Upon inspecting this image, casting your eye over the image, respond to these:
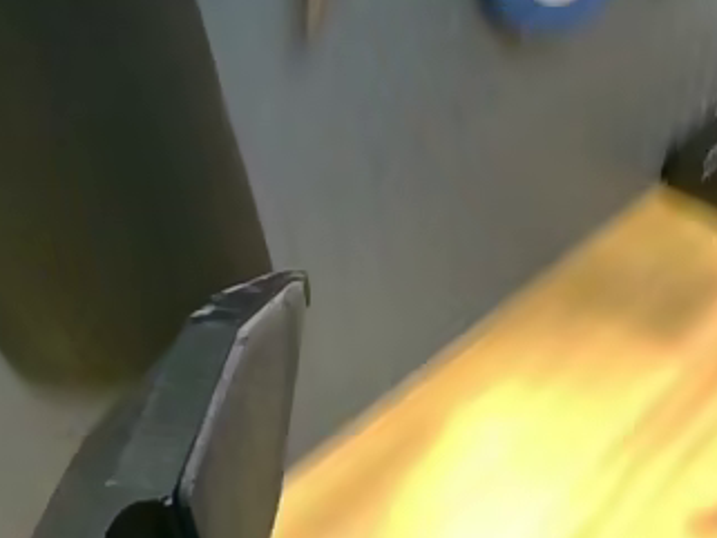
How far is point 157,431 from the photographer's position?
89 mm

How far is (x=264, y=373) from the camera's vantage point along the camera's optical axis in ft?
0.356

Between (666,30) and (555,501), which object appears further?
(666,30)

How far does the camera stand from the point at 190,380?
3.77 inches

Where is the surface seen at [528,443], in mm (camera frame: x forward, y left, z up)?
(417, -82, -84)

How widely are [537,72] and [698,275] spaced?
6.66 inches

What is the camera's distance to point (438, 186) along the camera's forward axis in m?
0.402

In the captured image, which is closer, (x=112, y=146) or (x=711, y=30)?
(x=112, y=146)

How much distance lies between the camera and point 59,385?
194 millimetres

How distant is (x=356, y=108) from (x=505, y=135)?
10.4 cm

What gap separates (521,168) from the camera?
0.443 meters

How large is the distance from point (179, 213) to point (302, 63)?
0.160m

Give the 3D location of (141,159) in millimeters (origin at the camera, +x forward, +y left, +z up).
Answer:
(161, 37, 19)

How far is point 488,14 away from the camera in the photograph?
374mm

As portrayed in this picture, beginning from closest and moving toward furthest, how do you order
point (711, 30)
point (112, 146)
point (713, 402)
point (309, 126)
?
point (112, 146), point (309, 126), point (713, 402), point (711, 30)

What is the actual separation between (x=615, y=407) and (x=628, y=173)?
0.554 feet

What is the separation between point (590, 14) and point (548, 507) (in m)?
0.241

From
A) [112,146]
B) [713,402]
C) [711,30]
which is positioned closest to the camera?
[112,146]

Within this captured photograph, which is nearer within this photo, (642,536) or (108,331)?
(108,331)

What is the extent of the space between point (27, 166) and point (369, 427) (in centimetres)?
30.5

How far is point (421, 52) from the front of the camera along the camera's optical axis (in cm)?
35.6

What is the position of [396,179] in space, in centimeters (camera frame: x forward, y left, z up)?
(38.0, -1.7, 3.9)

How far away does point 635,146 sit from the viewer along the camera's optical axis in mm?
519
